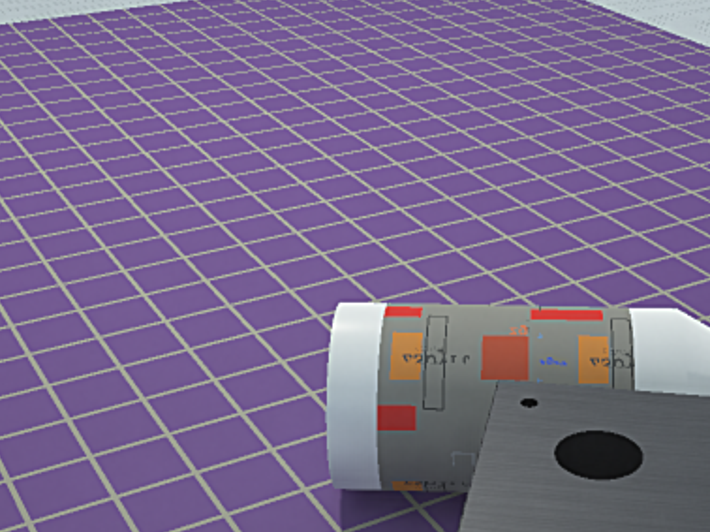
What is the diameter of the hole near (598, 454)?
23 mm
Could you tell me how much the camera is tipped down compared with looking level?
25 degrees
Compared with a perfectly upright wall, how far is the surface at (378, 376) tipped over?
42 degrees
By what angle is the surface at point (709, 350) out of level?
34 degrees
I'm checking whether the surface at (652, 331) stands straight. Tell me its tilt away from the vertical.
78 degrees
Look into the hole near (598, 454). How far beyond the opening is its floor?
11 mm
